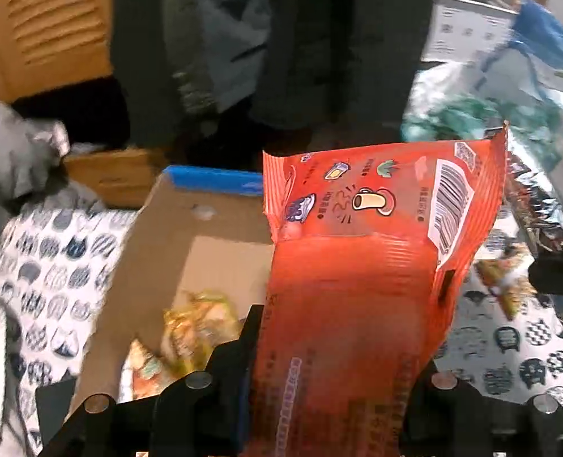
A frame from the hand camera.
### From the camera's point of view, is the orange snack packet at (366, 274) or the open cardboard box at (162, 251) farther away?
the open cardboard box

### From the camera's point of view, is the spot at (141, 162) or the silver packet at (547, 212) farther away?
the spot at (141, 162)

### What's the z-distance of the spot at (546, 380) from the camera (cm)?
27.4 cm

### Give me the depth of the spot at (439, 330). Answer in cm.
8.4 cm

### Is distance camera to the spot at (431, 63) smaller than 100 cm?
yes

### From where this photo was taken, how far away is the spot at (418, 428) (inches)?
2.6 in

